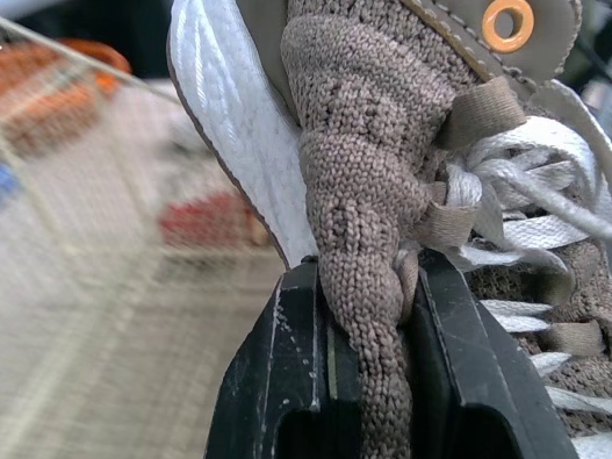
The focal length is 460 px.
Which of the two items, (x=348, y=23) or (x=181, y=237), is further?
(x=181, y=237)

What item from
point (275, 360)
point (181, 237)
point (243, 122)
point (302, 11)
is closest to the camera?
point (275, 360)

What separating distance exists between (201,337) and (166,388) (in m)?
0.043

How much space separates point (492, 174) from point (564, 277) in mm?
30

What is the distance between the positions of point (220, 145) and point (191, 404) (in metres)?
0.206

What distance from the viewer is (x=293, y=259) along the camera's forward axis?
10.7cm

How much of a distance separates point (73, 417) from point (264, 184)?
0.240 metres

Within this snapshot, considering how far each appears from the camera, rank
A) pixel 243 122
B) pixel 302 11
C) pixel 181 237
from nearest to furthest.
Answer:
1. pixel 302 11
2. pixel 243 122
3. pixel 181 237

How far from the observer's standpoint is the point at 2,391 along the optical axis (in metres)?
0.297

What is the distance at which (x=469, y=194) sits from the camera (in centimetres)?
8.5

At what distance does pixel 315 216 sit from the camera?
71mm

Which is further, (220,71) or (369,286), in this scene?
(220,71)

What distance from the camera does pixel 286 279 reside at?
7.6cm

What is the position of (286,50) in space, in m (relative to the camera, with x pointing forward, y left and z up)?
(0.087, 0.004, 0.034)

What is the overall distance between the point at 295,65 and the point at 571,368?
0.082 meters

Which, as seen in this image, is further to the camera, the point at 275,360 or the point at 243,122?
the point at 243,122

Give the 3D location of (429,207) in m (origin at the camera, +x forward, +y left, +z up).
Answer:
(0.074, -0.020, 0.004)

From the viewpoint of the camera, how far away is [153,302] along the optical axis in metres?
0.346

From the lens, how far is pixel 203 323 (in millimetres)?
327

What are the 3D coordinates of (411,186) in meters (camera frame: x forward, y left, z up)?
(0.070, -0.016, 0.007)

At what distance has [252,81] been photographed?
115 mm

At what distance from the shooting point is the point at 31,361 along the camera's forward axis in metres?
0.313

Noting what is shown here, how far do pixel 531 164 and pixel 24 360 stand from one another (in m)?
0.346
